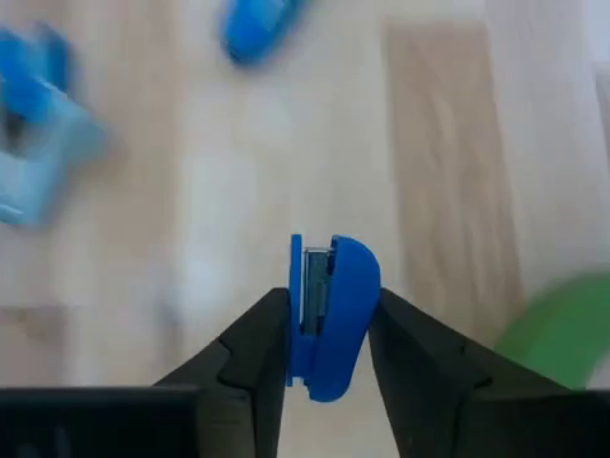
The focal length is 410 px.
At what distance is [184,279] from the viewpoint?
0.160 meters

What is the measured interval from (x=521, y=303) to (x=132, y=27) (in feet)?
0.652

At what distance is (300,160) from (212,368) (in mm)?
118

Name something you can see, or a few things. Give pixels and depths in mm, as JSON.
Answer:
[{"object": "small blue stapler", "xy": [322, 312], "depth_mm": 105}]

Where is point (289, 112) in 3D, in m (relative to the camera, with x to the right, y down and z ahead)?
(-0.007, -0.049, 0.173)

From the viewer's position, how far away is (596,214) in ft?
0.558

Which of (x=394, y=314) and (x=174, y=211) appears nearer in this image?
(x=394, y=314)

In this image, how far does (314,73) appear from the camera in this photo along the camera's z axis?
17.6 centimetres

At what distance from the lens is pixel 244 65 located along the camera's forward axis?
0.175 meters

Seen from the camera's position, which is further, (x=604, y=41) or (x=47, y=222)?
(x=604, y=41)

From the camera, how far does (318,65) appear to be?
176 millimetres

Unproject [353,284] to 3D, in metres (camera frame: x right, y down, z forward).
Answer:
(0.012, 0.014, 0.103)

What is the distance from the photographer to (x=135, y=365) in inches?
6.08

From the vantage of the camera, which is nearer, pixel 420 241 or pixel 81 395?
pixel 81 395

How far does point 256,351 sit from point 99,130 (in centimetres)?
13.4

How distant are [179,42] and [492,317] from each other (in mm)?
172

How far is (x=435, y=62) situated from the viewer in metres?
0.178

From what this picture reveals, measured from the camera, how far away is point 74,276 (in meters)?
0.159
